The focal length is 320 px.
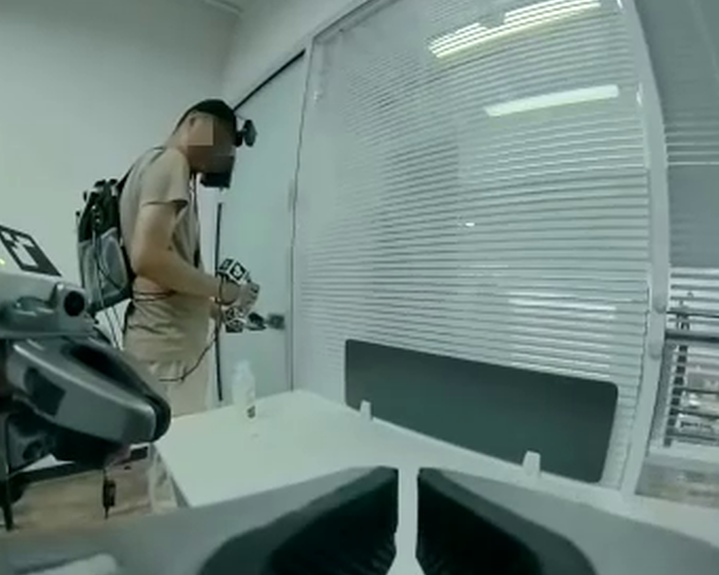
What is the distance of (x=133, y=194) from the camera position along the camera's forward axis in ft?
3.591

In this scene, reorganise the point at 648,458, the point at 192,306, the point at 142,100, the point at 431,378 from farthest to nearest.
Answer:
the point at 142,100, the point at 192,306, the point at 431,378, the point at 648,458

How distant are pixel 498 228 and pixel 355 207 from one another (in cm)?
52.8

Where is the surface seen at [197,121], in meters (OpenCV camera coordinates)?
(-0.660, -0.664, 1.166)

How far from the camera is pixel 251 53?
1917mm

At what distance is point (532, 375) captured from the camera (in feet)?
2.053

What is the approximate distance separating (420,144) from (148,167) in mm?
991

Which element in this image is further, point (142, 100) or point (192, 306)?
point (142, 100)

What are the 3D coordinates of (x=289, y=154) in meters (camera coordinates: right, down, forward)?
(-0.348, -0.646, 1.513)

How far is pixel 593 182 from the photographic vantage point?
575 millimetres

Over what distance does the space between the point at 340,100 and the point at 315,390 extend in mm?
1160

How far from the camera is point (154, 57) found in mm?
1840

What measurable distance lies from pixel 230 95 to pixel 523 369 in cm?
246.5

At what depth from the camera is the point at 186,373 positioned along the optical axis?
1.178m

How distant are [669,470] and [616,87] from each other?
86.5cm

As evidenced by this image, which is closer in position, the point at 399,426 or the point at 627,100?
the point at 627,100

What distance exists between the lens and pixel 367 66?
3.614ft

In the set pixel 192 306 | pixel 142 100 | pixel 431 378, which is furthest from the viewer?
pixel 142 100

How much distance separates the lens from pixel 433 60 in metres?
0.895

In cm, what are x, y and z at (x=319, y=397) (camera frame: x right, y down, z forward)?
(-15.9, 41.4, 117.3)

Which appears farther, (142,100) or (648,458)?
(142,100)

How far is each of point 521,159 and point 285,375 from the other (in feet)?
4.137

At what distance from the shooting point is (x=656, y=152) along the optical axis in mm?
464
